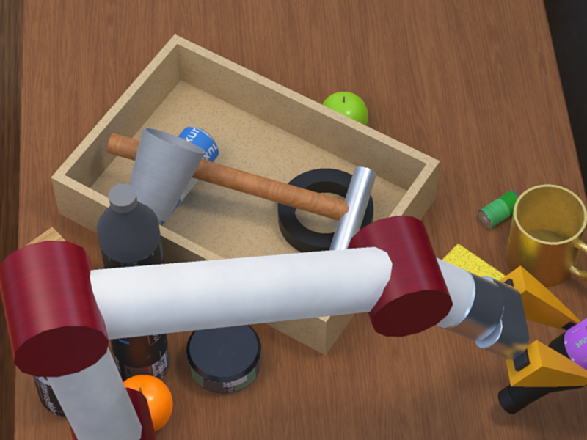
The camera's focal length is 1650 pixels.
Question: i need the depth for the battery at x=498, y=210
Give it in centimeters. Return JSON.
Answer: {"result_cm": 197}

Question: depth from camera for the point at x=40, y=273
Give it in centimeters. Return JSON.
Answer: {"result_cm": 140}

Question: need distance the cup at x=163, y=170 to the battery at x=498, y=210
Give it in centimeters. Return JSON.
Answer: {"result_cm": 41}

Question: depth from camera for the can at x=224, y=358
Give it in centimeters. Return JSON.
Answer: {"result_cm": 185}

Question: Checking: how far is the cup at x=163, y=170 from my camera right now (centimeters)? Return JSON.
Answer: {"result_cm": 188}

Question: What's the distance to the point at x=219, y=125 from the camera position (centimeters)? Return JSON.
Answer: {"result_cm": 208}

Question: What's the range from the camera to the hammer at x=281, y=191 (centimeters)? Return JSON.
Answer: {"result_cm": 194}

